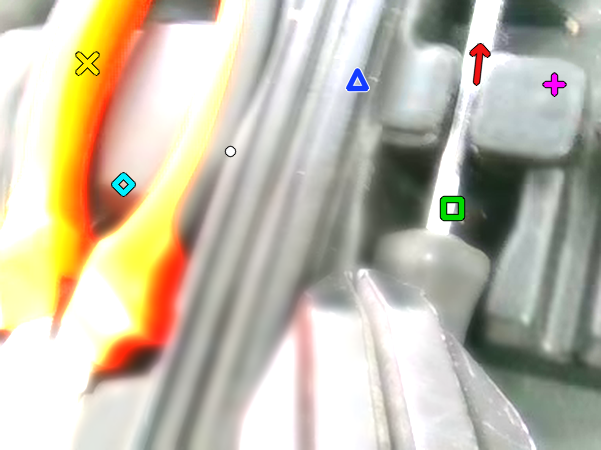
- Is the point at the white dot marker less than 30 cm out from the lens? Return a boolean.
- true
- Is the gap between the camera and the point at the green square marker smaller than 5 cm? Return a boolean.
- false
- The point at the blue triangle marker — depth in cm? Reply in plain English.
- The z-distance from the camera to the point at the blue triangle marker is 11.3 cm.
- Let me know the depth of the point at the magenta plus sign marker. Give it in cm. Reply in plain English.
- The distance from the camera to the point at the magenta plus sign marker is 10.6 cm.
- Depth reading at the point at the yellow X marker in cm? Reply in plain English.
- The depth of the point at the yellow X marker is 13.3 cm.
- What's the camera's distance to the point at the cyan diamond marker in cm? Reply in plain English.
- Along the camera's viewing axis, the point at the cyan diamond marker is 12.8 cm out.
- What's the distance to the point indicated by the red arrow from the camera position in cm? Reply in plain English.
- From the lens, the point indicated by the red arrow is about 12.0 cm away.
